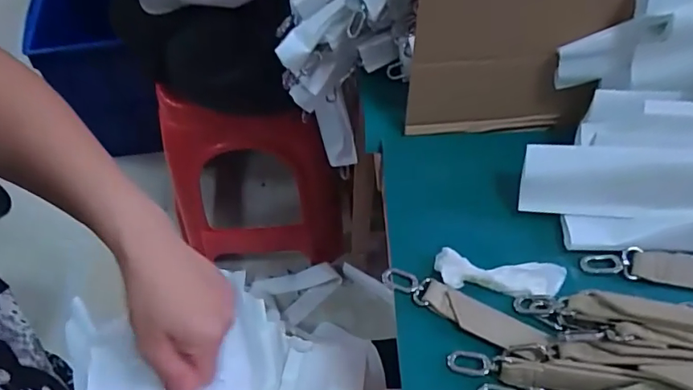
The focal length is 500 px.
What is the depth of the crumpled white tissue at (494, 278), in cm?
39.1
